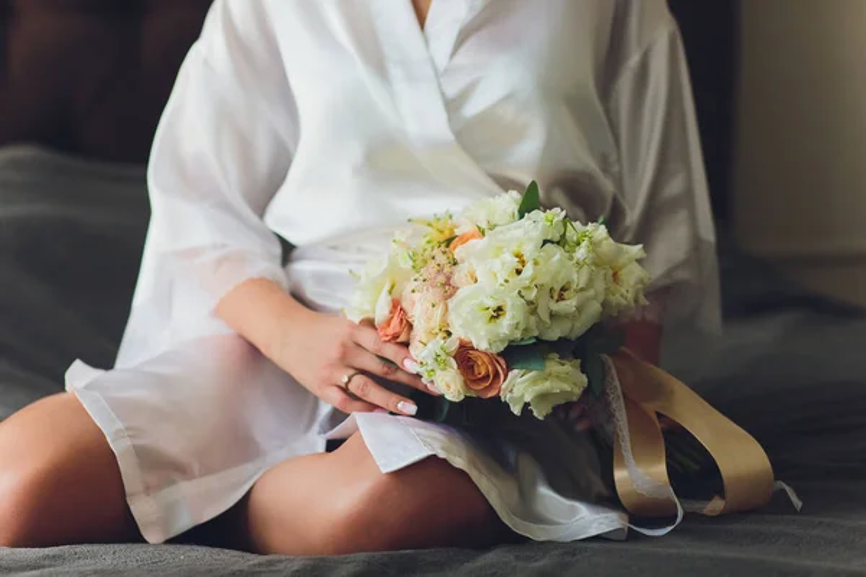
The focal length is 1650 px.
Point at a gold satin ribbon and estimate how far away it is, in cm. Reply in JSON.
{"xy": [702, 426], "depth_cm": 161.5}
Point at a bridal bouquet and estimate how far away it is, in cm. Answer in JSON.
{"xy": [553, 345], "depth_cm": 149.3}
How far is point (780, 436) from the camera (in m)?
1.854
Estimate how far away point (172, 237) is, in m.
1.812
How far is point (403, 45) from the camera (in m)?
1.746
